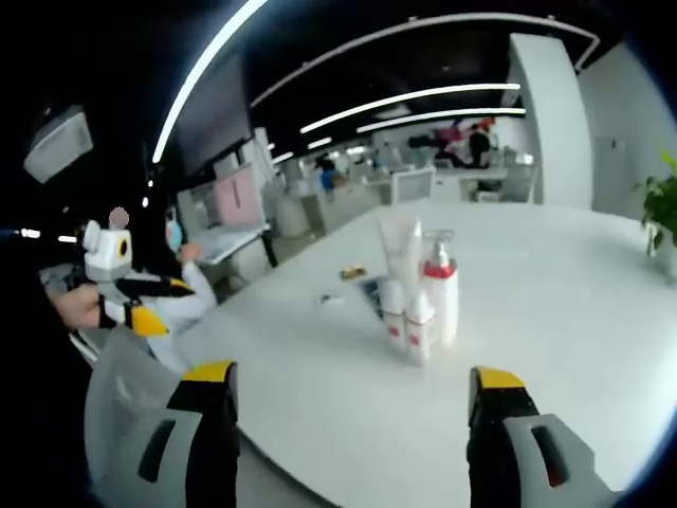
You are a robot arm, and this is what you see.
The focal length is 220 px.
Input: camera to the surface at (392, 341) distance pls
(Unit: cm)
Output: Depth: 29.2 centimeters.
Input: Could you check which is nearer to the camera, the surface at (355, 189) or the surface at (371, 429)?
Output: It looks like the surface at (371, 429) is nearer.
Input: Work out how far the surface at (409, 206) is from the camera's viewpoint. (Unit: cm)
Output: Roughly 110.9 centimeters.
